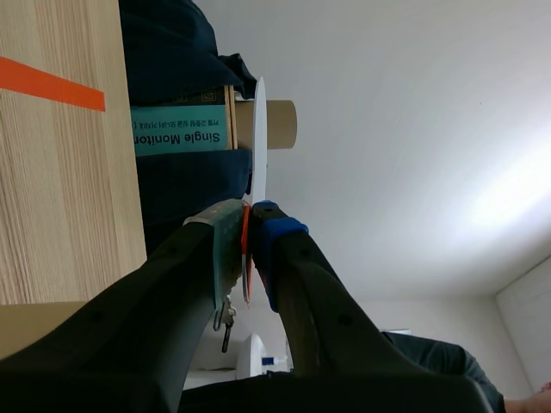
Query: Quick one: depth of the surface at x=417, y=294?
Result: 221.7 cm
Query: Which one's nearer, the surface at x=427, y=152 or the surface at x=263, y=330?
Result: the surface at x=427, y=152
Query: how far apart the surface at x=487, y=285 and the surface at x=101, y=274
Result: 240.1 cm
